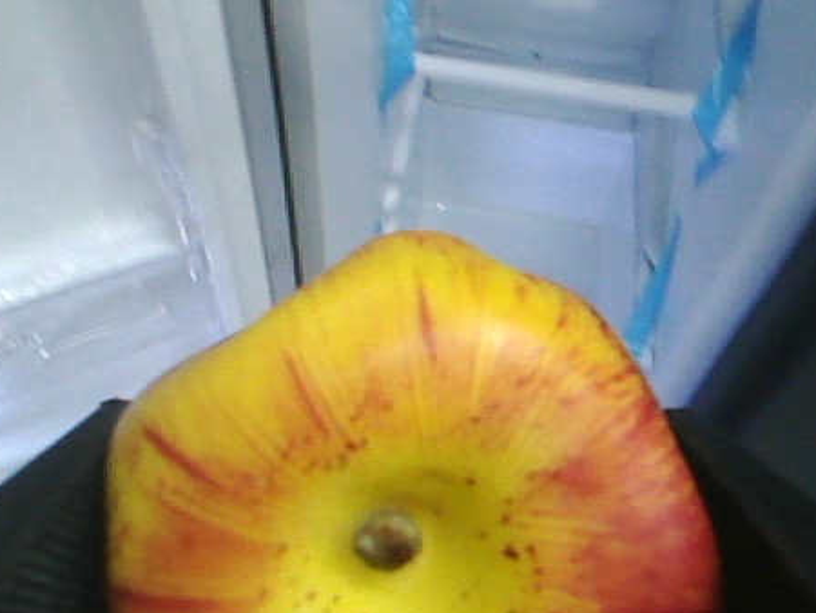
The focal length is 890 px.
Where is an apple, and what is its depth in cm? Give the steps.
Location: (414, 492)
Edge pixels: (109, 470), (688, 470)
Apparent span = 688 − 109 = 579 px
Real span ≈ 6.1 cm
Depth = focal length × real span / apparent span = 890 × 6.1 / 579 = 9.4 cm
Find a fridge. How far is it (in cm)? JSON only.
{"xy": [144, 75], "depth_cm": 46.5}
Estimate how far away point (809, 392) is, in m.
0.684
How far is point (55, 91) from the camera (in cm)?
46.9
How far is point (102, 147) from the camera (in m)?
0.509
